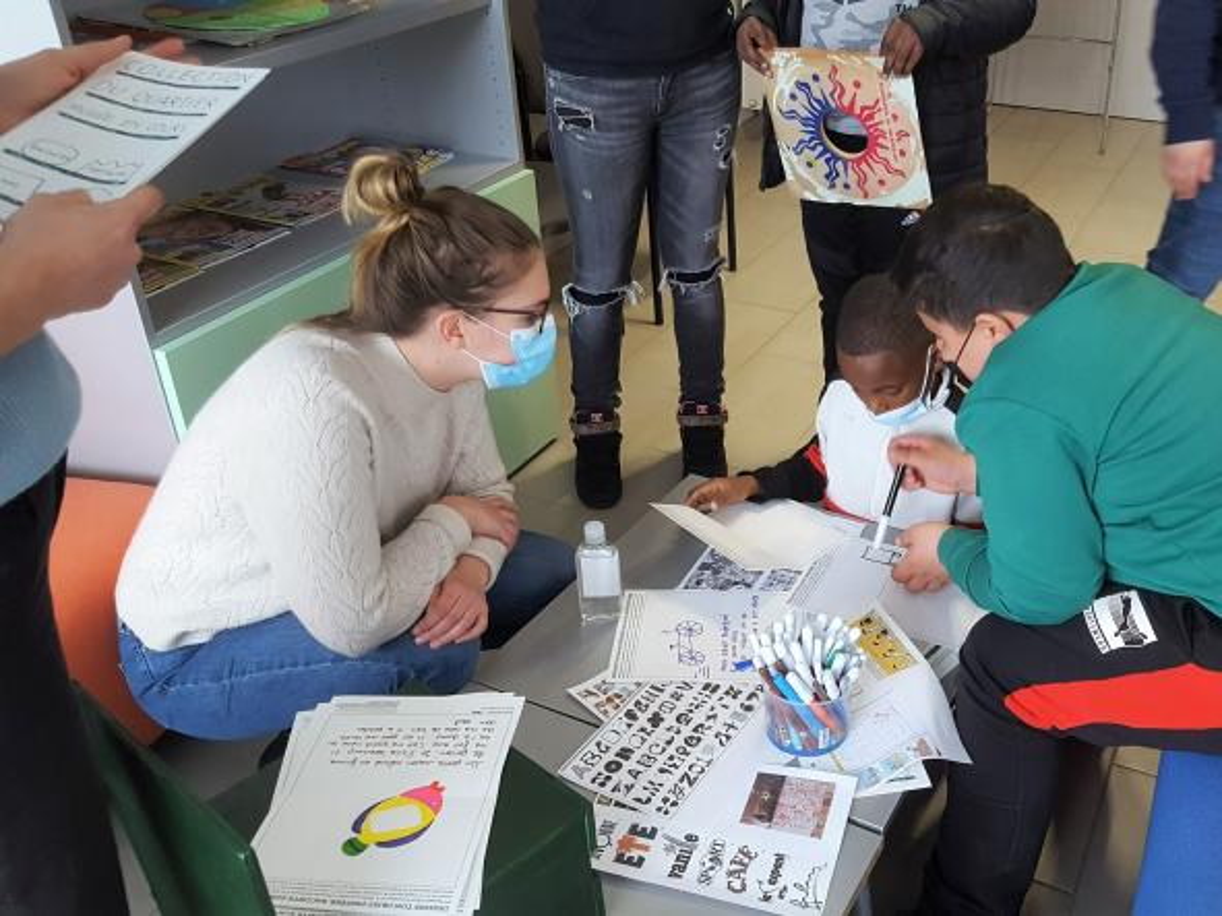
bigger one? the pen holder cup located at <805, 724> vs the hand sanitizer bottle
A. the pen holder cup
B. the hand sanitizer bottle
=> B. the hand sanitizer bottle
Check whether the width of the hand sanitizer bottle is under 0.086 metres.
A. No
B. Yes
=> B. Yes
